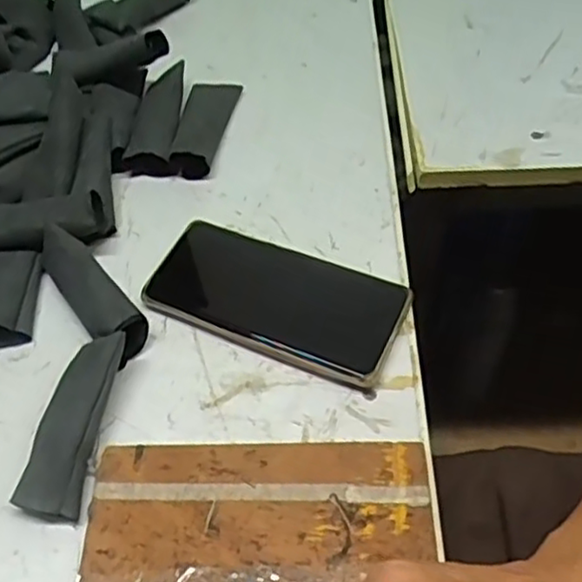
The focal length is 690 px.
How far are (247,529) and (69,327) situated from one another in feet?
0.602

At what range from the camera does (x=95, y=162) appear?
1.640 ft

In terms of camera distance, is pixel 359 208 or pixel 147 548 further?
pixel 359 208

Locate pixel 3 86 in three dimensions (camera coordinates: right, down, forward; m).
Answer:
(-0.209, -0.149, 0.504)

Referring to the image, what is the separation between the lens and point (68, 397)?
387 millimetres

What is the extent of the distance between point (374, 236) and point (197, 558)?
0.789 ft

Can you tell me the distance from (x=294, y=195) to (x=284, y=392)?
15.8cm

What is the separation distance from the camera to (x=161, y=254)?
467mm

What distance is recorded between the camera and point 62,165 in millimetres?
492

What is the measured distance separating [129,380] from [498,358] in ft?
2.056

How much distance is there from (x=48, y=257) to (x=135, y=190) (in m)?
0.091

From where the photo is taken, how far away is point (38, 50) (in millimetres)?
608

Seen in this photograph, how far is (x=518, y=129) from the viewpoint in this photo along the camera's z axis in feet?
1.686

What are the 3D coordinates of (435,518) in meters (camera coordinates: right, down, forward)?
(0.074, 0.117, 0.355)

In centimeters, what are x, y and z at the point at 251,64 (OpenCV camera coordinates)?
(-3.4, -19.2, 59.1)

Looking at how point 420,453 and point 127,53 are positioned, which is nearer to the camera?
point 420,453

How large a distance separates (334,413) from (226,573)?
0.357 feet

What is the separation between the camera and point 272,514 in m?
0.353

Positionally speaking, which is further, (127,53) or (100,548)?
(127,53)

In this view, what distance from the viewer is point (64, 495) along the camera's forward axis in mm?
360

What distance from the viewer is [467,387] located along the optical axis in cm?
97.4
